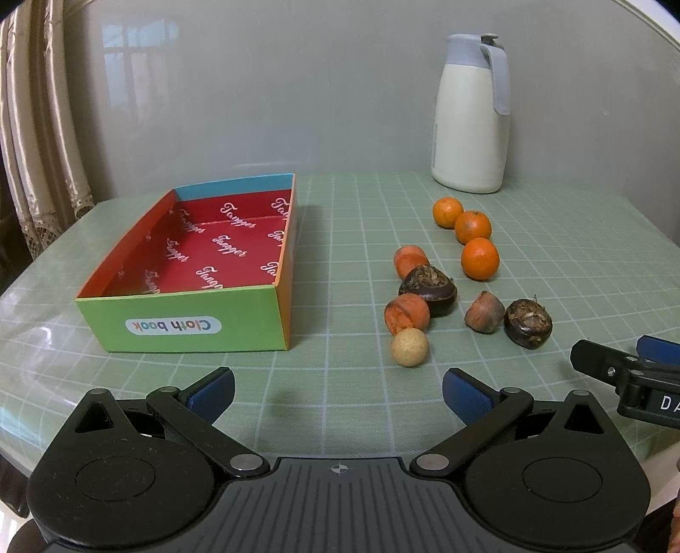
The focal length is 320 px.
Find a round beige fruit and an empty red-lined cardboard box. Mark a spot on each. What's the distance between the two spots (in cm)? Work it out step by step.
Round beige fruit: pixel (409, 347), depth ≈ 19.2 cm
Empty red-lined cardboard box: pixel (191, 315), depth ≈ 19.1 cm
Difference across the image ≈ 14.1 cm
Depth difference = 19.2 − 19.1 = 0.1 cm
Straight-line distance = √(difference across the image² + depth difference²) = √(14.1² + 0.1²) = 14.1 cm
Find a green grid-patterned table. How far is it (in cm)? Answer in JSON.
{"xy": [573, 238], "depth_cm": 35.4}
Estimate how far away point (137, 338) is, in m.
0.200
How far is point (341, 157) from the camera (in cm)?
55.9
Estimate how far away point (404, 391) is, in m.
0.189
